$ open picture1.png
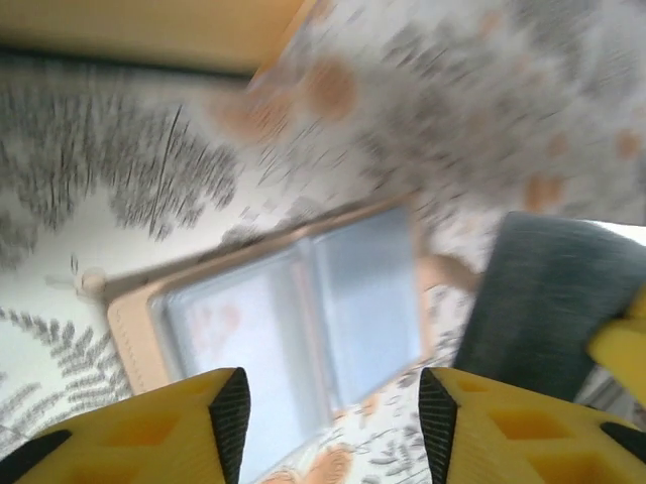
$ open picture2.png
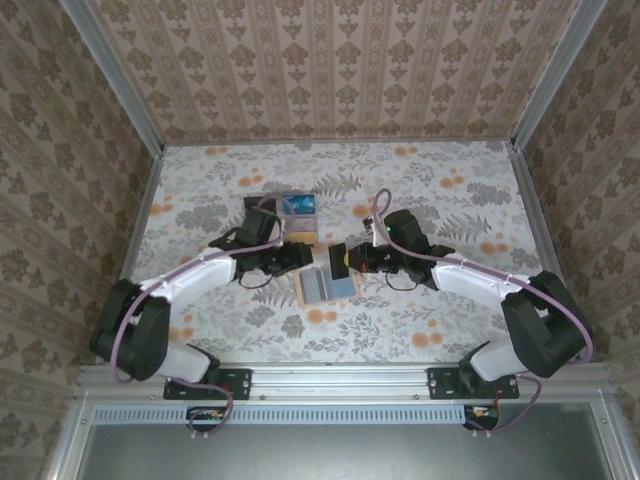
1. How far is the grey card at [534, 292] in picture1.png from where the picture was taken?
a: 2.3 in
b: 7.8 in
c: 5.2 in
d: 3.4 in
c
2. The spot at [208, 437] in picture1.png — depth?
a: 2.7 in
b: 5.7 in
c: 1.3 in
a
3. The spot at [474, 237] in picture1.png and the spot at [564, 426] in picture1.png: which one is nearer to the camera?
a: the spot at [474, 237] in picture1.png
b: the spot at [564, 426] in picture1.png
b
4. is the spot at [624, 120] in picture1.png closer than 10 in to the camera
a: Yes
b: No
b
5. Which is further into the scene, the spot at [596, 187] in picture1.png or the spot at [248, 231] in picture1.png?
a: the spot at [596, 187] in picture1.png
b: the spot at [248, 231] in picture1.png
a
